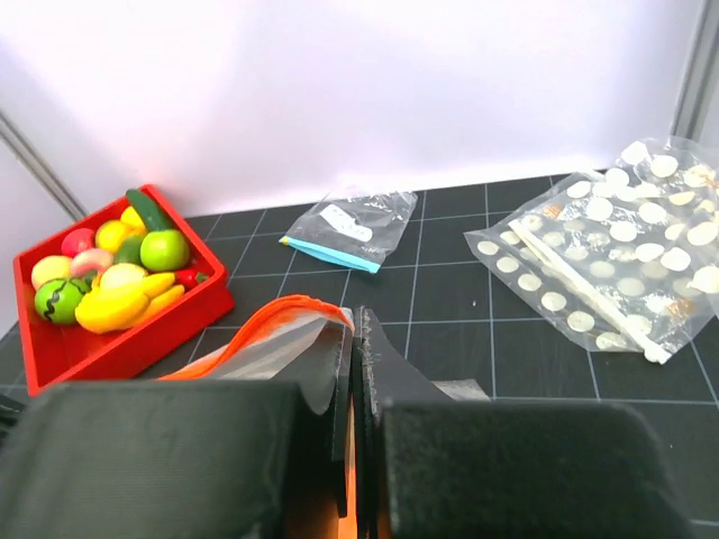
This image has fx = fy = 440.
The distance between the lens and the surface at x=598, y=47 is 60.8 centimetres.
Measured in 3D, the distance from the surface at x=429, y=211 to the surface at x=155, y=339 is 46.7 centimetres.
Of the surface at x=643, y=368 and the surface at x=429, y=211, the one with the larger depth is the surface at x=429, y=211.
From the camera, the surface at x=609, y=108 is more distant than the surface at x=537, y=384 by 18.2 centimetres.
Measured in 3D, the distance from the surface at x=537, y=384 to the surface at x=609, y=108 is 45.3 centimetres.
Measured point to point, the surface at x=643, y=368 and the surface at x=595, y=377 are 4.9 centimetres apart.
